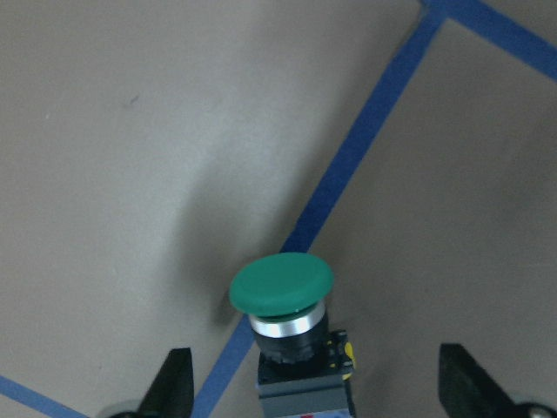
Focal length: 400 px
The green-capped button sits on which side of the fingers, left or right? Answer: Left
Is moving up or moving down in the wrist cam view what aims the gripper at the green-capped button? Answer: Up
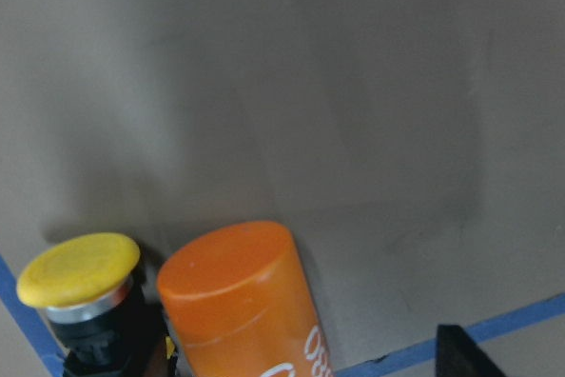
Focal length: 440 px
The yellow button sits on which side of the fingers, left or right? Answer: Left
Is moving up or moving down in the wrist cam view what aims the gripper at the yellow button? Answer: Up
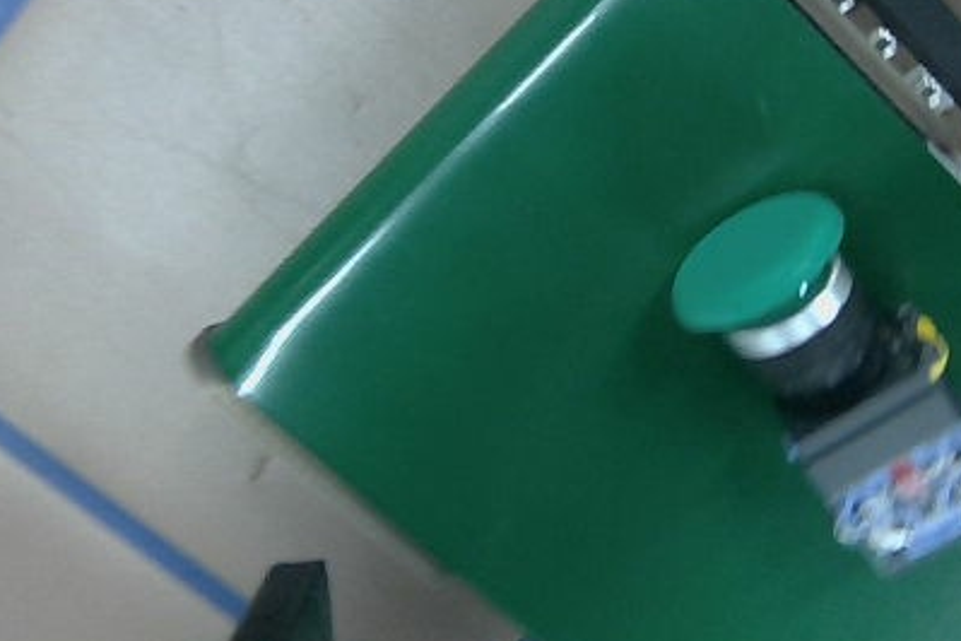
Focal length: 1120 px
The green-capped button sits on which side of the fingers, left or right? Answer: Right
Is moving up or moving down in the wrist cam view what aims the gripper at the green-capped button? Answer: Up
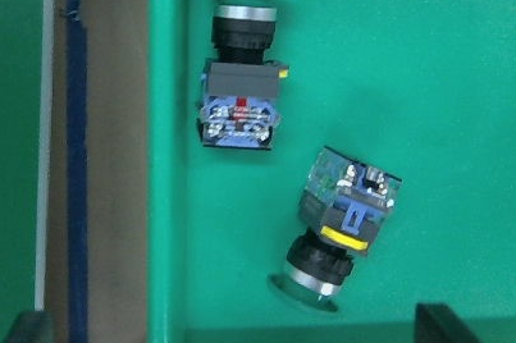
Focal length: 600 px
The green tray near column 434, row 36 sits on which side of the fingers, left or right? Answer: Right
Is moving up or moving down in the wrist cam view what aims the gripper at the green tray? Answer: Up
